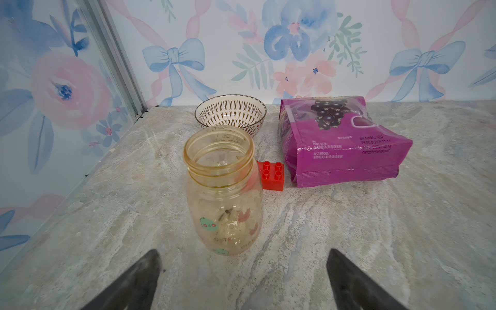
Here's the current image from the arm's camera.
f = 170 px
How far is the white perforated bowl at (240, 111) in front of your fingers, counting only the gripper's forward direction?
0.261 m

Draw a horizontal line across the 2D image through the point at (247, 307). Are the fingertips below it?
no

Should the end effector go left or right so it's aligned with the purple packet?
right

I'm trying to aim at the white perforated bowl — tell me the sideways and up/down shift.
left: 0.008 m and up: 0.014 m

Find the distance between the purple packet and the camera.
0.199 m

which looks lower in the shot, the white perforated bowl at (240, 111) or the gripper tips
the gripper tips

